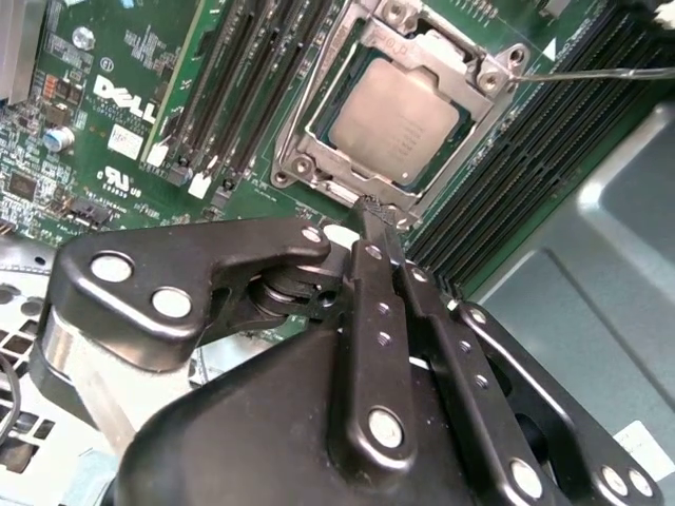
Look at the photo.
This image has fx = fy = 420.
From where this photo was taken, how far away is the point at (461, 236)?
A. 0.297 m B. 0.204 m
B
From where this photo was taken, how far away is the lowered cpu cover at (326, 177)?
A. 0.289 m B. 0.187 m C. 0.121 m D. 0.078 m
B
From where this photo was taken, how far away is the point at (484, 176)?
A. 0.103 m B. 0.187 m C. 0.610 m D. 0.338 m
B
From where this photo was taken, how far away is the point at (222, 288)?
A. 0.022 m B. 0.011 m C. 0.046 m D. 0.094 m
D
